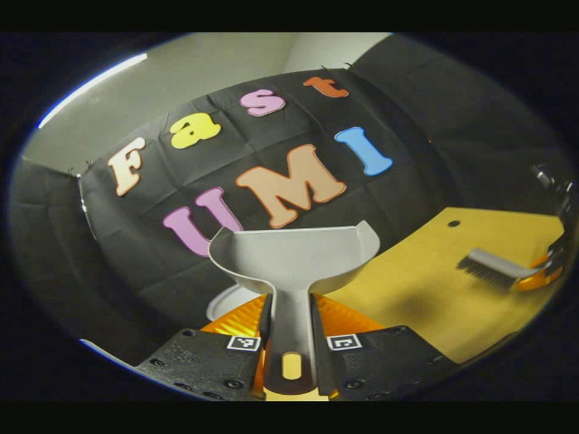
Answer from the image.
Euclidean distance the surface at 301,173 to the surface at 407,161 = 502 millimeters
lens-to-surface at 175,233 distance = 575 millimeters
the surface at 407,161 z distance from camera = 712 millimeters
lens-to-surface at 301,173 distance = 637 millimeters
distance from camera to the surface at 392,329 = 65 millimeters
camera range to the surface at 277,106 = 599 millimeters
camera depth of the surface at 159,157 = 554 millimeters
